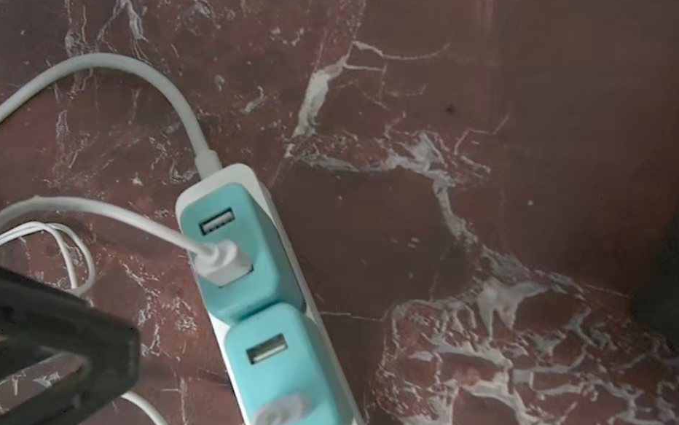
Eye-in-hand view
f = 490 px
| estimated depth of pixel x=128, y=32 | 11.4in. |
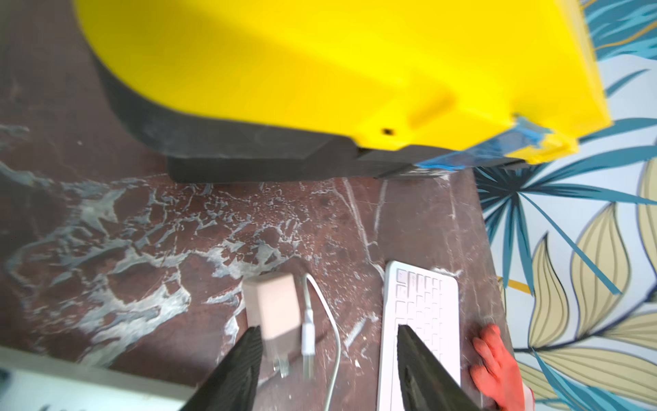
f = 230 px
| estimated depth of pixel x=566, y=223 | 15.7in. |
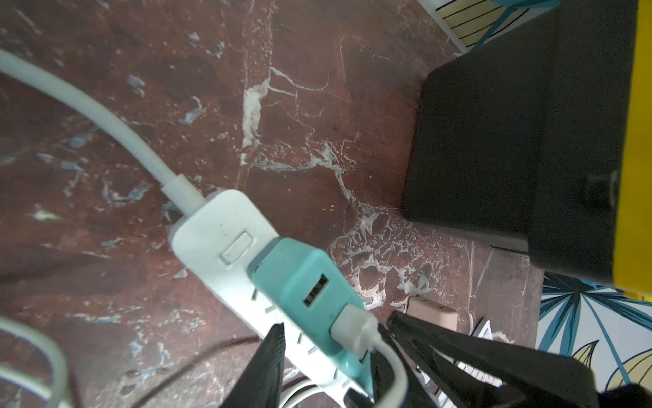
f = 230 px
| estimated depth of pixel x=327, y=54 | 6.7in. |
